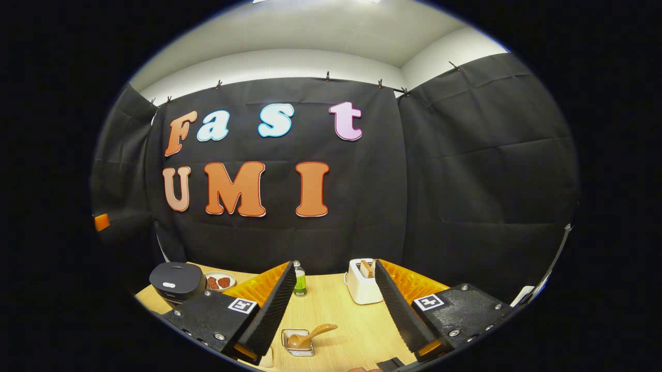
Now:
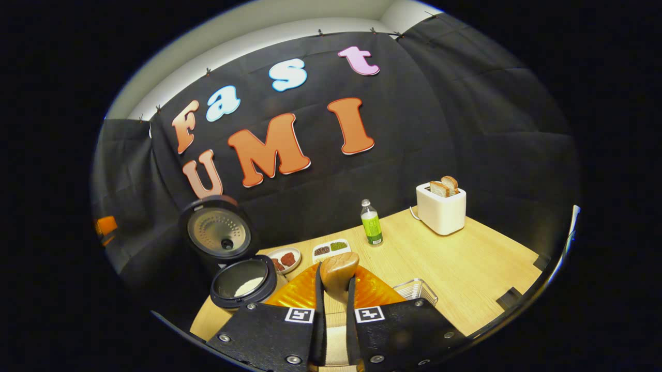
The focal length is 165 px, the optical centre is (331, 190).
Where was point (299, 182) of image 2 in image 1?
[252, 225]
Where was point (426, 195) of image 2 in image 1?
[353, 270]
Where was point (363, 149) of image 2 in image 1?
[316, 214]
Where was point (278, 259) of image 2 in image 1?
[216, 279]
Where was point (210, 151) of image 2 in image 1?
[188, 168]
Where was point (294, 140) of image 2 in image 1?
[257, 189]
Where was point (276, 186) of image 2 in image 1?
[232, 222]
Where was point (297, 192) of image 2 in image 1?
[247, 233]
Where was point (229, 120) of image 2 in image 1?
[213, 147]
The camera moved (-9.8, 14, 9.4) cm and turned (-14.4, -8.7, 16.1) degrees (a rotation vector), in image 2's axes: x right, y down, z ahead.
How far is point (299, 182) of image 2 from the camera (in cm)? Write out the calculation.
Same point in image 1: (252, 225)
Lens distortion: too large to triangulate
Estimated depth ~ 77.6 cm
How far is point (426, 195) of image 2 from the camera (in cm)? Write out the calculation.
Same point in image 1: (353, 270)
Lens distortion: too large to triangulate
Estimated depth ~ 54.8 cm
